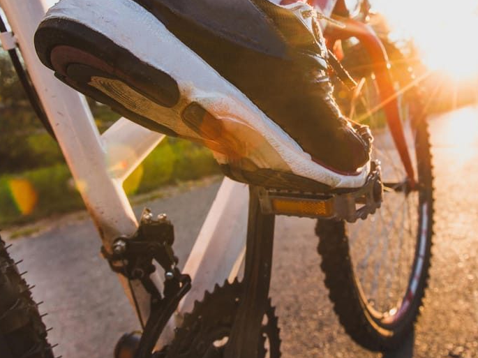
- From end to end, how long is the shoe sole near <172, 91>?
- 261 mm.
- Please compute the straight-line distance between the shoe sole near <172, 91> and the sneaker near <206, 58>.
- 46 mm.
